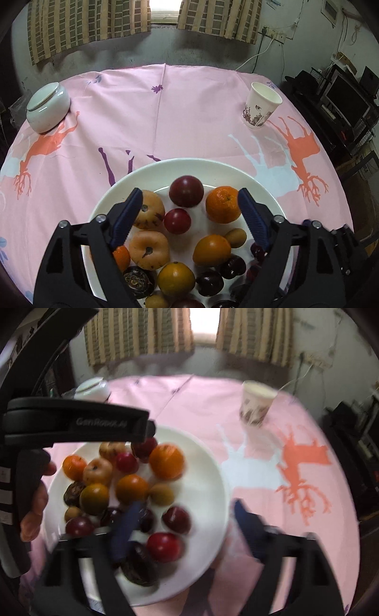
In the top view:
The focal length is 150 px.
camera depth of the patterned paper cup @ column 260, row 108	24.5 cm
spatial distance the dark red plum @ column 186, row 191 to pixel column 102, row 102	28.5 cm
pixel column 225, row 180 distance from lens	18.8 cm
